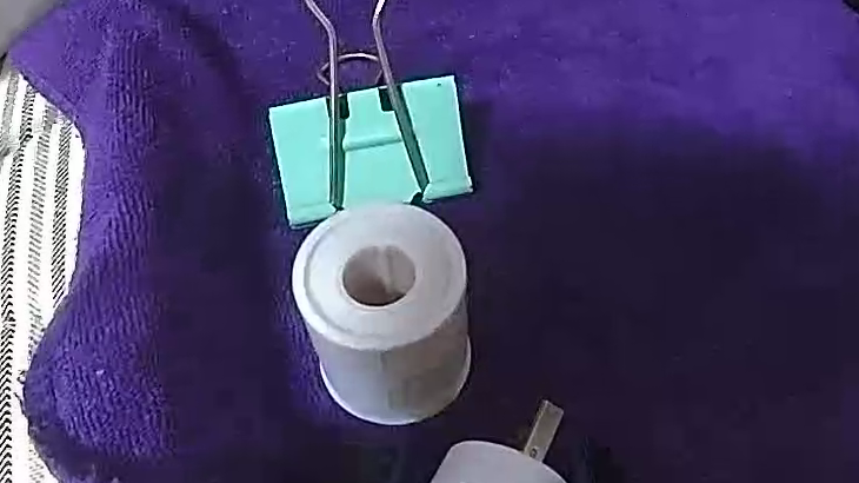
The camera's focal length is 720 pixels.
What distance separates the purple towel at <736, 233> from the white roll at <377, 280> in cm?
9 cm.
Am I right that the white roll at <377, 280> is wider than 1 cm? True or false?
True.
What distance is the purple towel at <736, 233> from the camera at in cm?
16 cm.
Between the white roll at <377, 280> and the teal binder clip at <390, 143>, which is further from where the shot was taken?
The teal binder clip.
